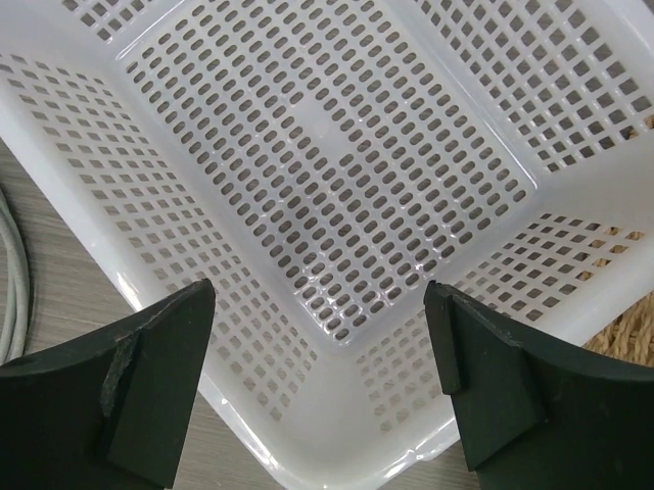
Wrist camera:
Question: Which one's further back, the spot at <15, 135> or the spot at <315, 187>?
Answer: The spot at <315, 187>

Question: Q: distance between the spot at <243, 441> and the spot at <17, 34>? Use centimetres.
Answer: 24 centimetres

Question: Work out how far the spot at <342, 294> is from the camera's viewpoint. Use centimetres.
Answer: 29 centimetres

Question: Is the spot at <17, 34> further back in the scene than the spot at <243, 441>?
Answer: Yes

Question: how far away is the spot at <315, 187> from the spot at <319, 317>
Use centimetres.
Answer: 9 centimetres

